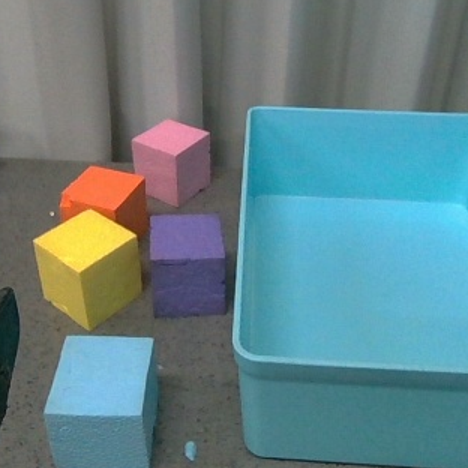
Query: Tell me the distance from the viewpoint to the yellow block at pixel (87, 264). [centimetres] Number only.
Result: 44.7
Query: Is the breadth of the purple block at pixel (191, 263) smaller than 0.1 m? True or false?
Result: true
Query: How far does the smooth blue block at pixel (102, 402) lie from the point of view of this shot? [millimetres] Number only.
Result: 352
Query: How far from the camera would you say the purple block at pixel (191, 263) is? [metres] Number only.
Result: 0.460
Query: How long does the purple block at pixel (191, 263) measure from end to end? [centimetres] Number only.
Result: 8.2
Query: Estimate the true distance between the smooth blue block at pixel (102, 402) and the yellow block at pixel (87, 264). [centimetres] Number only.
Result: 12.0
